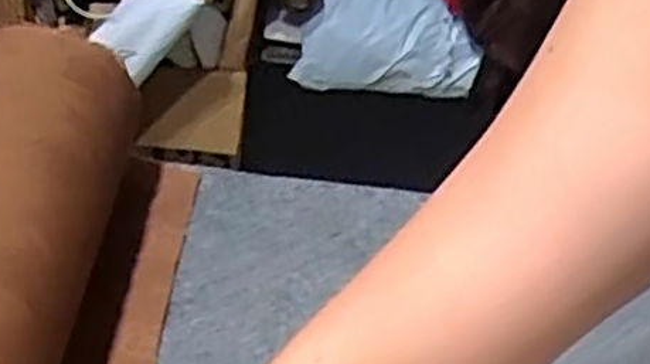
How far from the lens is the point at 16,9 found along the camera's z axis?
1670mm

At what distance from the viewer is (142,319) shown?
607 millimetres

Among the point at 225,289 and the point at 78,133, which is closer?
the point at 78,133

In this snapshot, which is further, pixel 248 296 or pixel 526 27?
pixel 526 27

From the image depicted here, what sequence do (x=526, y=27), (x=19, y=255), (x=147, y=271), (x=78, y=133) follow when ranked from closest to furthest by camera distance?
(x=19, y=255) → (x=78, y=133) → (x=147, y=271) → (x=526, y=27)

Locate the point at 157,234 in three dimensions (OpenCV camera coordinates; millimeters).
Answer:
(-124, 39, 655)

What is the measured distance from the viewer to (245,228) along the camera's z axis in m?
0.688

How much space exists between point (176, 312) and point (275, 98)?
0.963 m

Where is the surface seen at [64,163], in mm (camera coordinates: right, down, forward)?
(-164, -12, 552)

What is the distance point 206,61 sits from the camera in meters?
1.544

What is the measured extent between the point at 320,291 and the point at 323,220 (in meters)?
0.071

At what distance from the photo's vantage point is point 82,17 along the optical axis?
4.760 feet

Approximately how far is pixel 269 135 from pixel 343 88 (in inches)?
6.41

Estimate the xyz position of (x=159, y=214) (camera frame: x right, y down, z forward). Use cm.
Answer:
(-12.5, 2.5, 66.6)

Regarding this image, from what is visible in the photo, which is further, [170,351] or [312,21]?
[312,21]

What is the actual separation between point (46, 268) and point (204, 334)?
0.133 metres

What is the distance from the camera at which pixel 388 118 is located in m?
1.532

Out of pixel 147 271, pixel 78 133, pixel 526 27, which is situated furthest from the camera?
pixel 526 27

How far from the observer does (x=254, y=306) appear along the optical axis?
63.3 cm

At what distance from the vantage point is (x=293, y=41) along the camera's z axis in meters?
1.596

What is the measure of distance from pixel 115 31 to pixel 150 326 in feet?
2.961

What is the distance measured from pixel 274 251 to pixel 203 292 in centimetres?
6.9

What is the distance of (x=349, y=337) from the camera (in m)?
0.348
